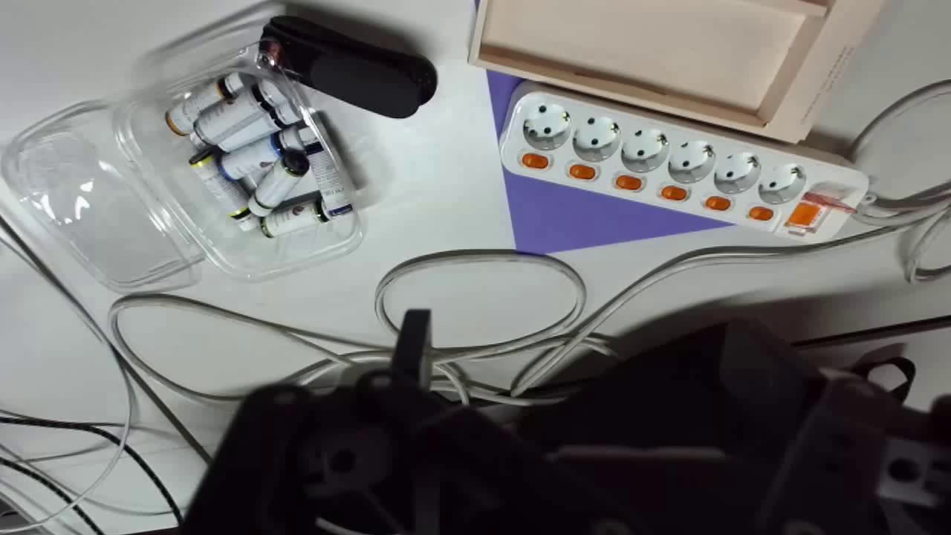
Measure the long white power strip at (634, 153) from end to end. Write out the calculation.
True size ≈ 31.8 cm
Opposite edges: (506, 123), (856, 207)
Size in pixels = √((856 − 506)² + (207 − 123)²) = 360 px
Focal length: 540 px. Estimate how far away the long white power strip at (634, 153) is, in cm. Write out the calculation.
Distance = focal length × true size / size in pixels = 540 × 31.8 / 360 = 47.7 cm
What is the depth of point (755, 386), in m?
0.145
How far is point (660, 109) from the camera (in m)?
0.443
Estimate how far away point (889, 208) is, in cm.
52.4
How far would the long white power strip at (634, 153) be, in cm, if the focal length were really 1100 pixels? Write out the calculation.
Distance = focal length × true size / size in pixels = 1100 × 31.8 / 360 = 97.2 cm
